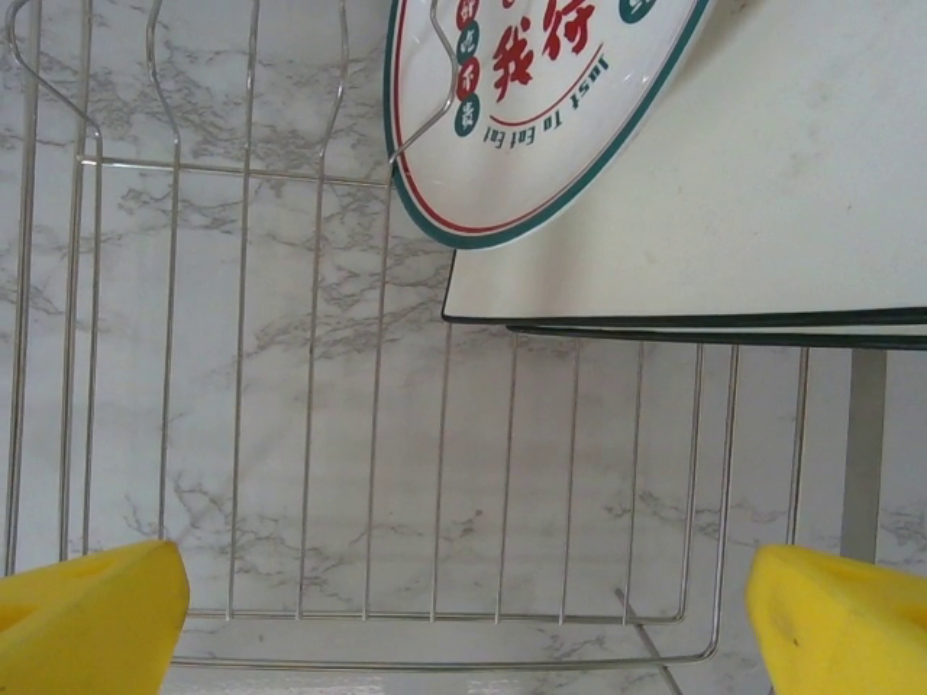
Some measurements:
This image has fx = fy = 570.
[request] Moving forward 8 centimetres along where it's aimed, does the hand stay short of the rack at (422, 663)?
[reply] yes
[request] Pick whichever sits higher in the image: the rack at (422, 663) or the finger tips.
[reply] the finger tips
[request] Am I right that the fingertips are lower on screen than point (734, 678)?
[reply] no
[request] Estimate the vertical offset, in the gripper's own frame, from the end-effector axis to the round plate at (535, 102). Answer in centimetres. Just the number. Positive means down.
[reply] -6.9
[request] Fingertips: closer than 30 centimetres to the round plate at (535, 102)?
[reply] yes
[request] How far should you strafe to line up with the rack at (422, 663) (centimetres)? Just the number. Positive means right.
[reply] -2.2
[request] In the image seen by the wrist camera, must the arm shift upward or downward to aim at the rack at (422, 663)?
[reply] down
